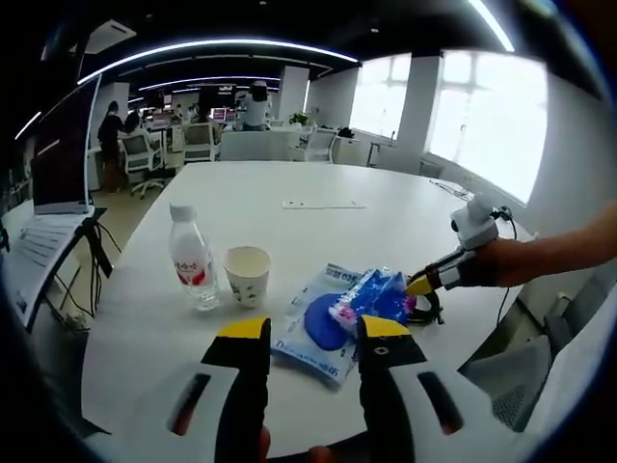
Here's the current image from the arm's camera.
Compute the depth of pixel (x=288, y=111) in camera coordinates. Measure in cm. Just the number.
545.2
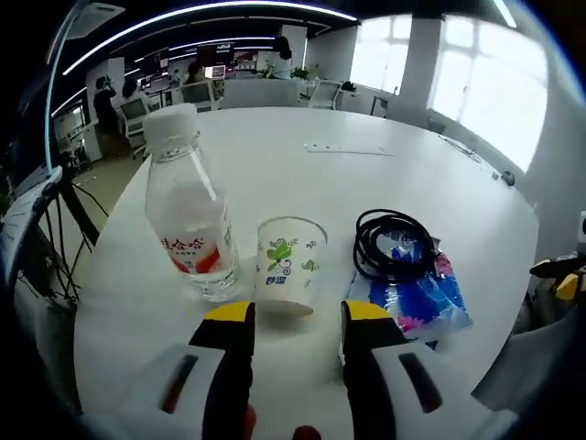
Compute the depth of pixel (x=369, y=183) in camera coordinates. Measure in cm. Just the number.
37.4
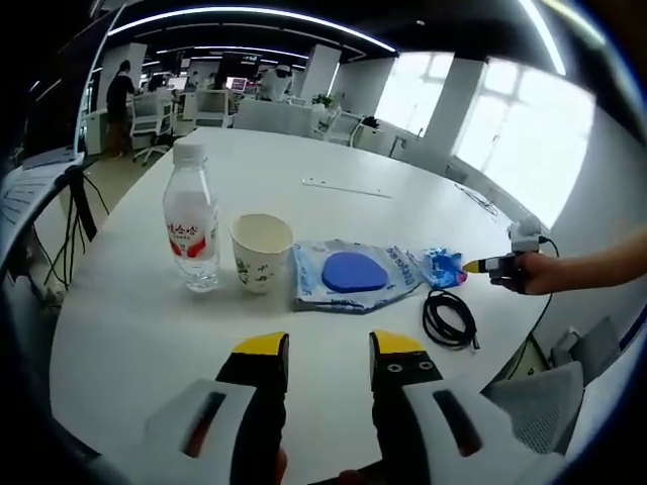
Compute the depth of pixel (x=419, y=231) in camera coordinates. Measure in cm. Just the number.
51.9
